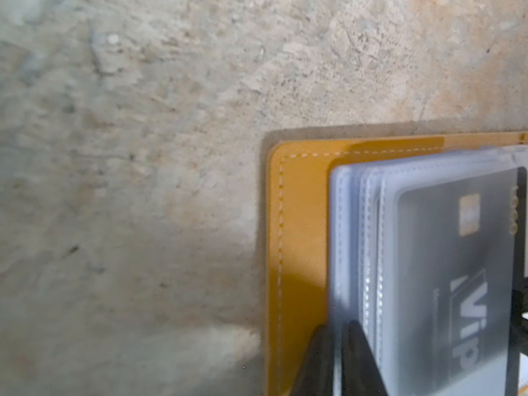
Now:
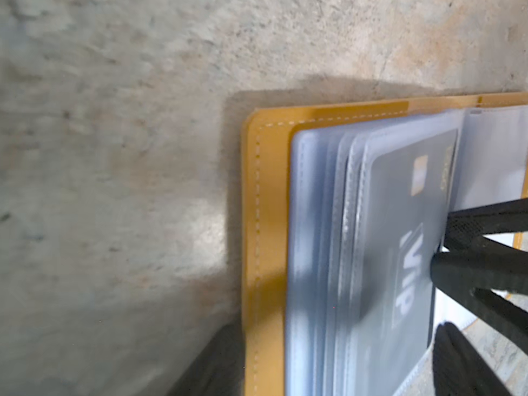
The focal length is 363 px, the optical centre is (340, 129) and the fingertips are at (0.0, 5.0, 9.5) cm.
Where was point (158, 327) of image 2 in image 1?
[199, 368]
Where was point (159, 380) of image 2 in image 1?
out of view
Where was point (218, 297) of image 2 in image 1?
[257, 340]
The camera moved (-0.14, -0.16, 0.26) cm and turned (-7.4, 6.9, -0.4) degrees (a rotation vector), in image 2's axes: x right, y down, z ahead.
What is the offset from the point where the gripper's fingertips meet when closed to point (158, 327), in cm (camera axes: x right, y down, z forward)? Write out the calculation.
Match in image 1: (199, 368)
Lens distortion: small, but non-square pixels can throw off triangulation
Depth ≈ 7.8 cm
Right of the camera ≈ -3.9 cm
Down from the camera ≈ 4.0 cm
From the fingertips = (right, down, depth) − fingertips = (-3.9, 4.0, 7.8) − (0.0, 5.0, 9.5) = (-3.9, -1.0, -1.7) cm
Would the fingertips close on that exact spot? maybe
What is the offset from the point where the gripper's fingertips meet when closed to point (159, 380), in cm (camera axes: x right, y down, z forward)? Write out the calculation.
Match in image 1: out of view, so can't triangulate
Depth ≈ 8.1 cm
Right of the camera ≈ -4.0 cm
Down from the camera ≈ 5.2 cm
From the fingertips = (right, down, depth) − fingertips = (-4.0, 5.2, 8.1) − (0.0, 5.0, 9.5) = (-4.0, 0.2, -1.4) cm
Would the fingertips close on that exact spot? maybe
